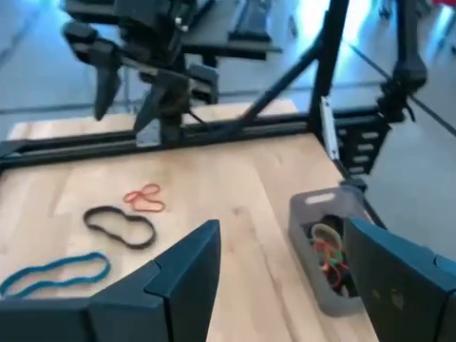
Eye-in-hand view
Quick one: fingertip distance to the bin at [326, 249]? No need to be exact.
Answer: 0.43 m
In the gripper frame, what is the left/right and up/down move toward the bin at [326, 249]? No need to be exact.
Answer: 0.11 m to the right, then 0.24 m down
